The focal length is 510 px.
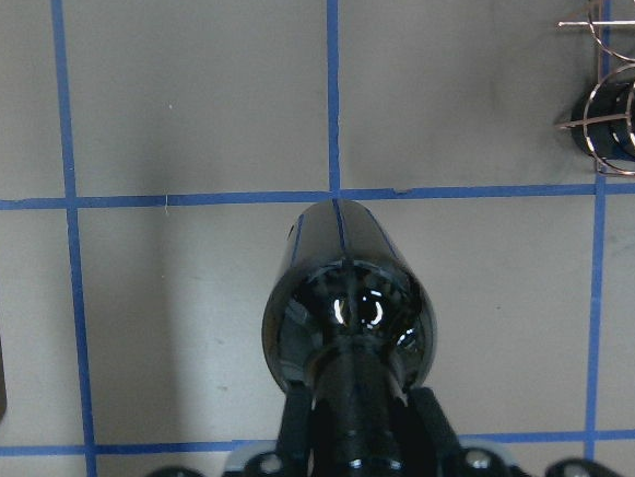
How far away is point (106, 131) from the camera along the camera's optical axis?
0.455 meters

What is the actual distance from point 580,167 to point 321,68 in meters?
0.252

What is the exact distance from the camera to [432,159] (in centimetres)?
45.6

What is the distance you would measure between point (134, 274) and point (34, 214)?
0.346 feet

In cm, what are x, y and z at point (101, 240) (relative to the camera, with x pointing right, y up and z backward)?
(-19.9, -0.1, -46.8)

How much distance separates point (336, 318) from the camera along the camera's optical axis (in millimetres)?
183

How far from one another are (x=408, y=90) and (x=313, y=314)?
1.038 feet

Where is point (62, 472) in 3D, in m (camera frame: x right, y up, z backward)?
(-0.248, -0.228, -0.499)

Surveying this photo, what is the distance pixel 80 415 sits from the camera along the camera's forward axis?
49.1 cm

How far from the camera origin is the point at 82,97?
1.480 ft

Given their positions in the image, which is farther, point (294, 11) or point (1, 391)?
point (1, 391)

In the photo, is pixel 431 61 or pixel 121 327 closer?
pixel 431 61

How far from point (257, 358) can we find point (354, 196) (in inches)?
7.02

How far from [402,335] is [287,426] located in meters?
0.068

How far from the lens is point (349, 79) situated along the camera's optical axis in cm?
44.7

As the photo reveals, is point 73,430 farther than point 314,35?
Yes

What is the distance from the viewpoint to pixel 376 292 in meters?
0.187

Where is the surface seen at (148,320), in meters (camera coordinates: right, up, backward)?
(-0.159, -0.076, -0.478)

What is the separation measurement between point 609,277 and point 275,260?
313 mm

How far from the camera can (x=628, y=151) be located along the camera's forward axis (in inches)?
14.37

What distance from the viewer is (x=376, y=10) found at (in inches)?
17.27
